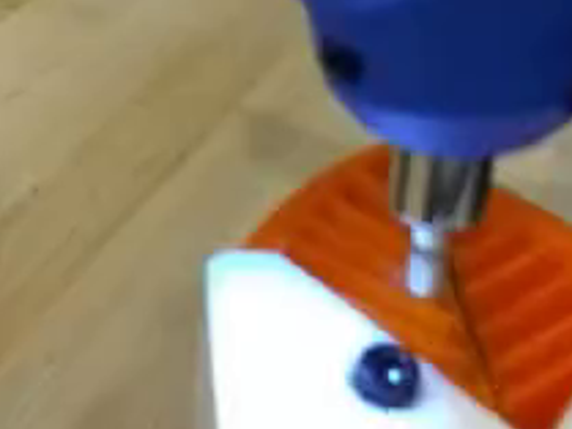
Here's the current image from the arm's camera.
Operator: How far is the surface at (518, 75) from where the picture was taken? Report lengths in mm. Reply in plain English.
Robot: The camera is separated from the surface at (518, 75) by 96 millimeters.
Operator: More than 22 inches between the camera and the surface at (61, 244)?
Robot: No.
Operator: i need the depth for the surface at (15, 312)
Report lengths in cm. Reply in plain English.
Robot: In this image, the depth of the surface at (15, 312) is roughly 36.6 centimeters.
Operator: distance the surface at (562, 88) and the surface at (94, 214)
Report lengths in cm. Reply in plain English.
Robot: The Euclidean distance from the surface at (562, 88) to the surface at (94, 214) measures 33.4 centimeters.
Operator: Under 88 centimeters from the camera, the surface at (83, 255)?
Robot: Yes.
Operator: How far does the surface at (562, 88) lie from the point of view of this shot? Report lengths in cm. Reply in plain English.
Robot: The camera sees the surface at (562, 88) at a depth of 9.8 centimeters.
